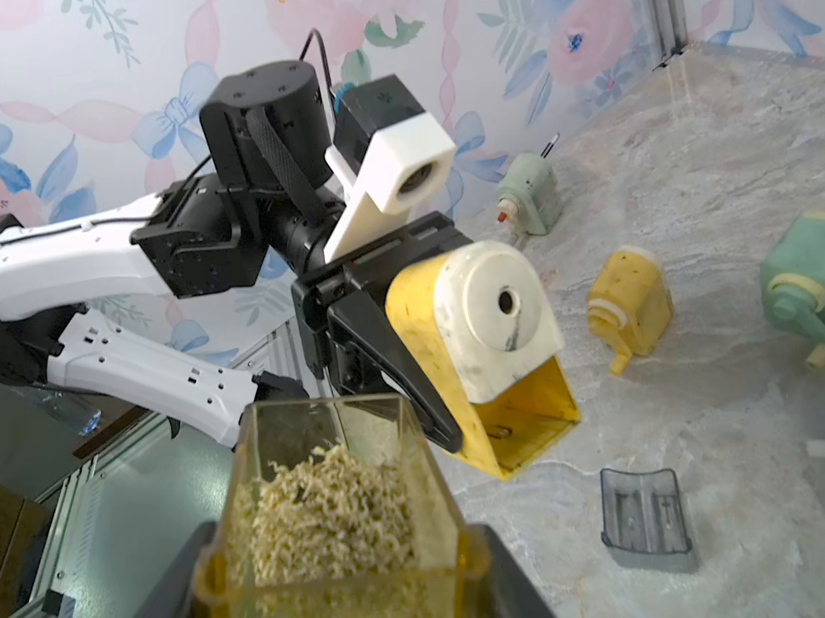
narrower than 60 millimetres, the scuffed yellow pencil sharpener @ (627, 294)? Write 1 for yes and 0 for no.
0
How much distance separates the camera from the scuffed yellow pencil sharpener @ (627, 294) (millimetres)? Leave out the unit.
428
